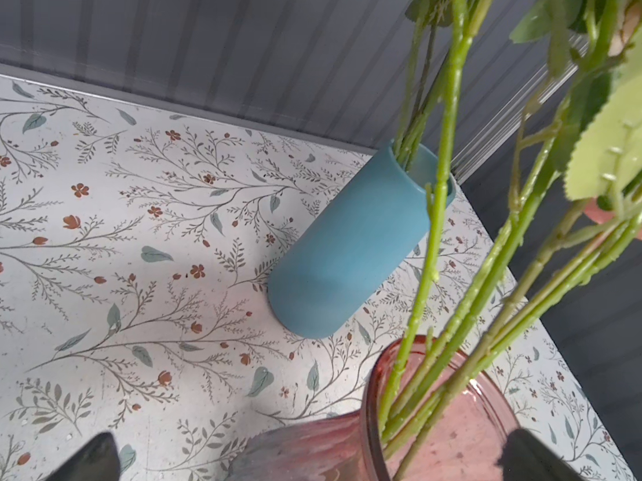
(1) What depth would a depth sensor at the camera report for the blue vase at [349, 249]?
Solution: 34.5 centimetres
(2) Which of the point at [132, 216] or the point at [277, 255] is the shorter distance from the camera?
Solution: the point at [132, 216]
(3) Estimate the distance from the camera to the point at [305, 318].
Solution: 40.9 centimetres
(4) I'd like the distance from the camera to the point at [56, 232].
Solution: 35.8 centimetres
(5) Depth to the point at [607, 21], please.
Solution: 15.5 centimetres
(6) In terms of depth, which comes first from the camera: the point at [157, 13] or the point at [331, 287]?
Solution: the point at [331, 287]
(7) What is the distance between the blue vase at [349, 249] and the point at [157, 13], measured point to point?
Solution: 36.7 centimetres
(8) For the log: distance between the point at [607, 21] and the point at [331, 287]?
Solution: 27.2 centimetres
